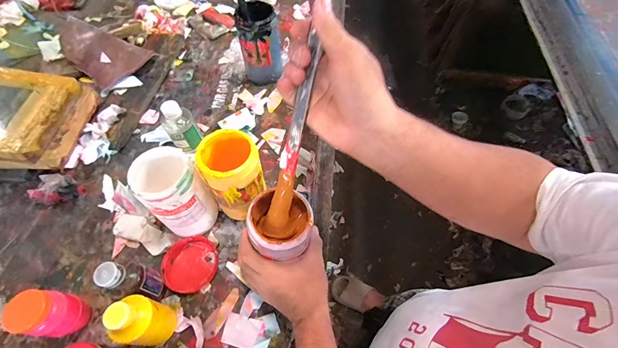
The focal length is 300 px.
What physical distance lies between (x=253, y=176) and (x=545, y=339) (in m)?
0.398

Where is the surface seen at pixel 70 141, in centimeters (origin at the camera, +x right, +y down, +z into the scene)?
(-51.2, -7.0, 64.3)

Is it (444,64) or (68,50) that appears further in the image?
(444,64)

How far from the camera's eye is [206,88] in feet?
2.528

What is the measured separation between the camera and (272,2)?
3.124 ft

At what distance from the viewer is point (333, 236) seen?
1.593 m

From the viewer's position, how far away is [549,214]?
0.308 metres

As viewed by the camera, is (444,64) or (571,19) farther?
(444,64)

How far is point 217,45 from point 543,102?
2.244m

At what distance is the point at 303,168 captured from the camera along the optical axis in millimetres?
648

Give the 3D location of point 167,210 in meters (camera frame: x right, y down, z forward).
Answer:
(-0.216, 0.057, 0.458)

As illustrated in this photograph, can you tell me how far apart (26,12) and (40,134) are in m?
0.602

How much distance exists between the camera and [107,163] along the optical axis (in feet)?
2.147

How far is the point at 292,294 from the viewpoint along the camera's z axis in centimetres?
41.6

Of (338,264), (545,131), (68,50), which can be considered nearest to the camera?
(68,50)

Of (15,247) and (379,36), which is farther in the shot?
(379,36)

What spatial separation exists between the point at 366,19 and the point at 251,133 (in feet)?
7.708

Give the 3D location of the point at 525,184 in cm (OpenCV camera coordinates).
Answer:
(23.6, 1.1, 32.5)

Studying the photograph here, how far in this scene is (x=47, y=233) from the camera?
57.2 centimetres

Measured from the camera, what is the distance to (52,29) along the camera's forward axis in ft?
2.885

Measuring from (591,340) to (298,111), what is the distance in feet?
1.041

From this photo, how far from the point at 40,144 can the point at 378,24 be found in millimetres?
2600

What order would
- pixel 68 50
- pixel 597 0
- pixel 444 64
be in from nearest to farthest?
pixel 68 50 → pixel 597 0 → pixel 444 64
